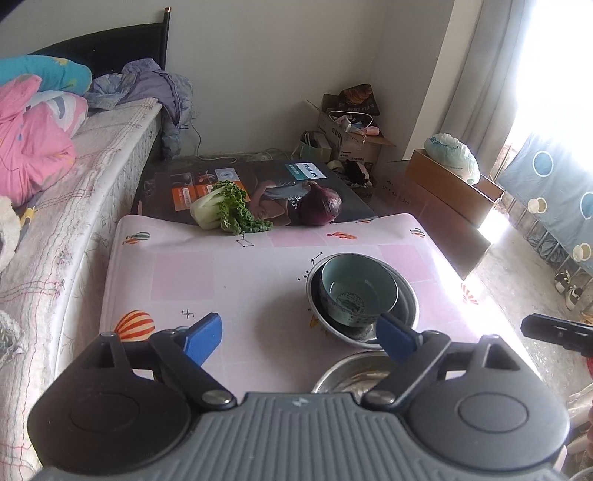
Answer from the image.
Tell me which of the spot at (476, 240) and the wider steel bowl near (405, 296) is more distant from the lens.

the spot at (476, 240)

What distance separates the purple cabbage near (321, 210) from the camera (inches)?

23 in

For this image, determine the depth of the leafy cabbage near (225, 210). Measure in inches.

20 in

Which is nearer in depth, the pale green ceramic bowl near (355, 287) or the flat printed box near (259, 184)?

the pale green ceramic bowl

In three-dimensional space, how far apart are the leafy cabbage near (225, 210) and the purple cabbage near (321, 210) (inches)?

8 in

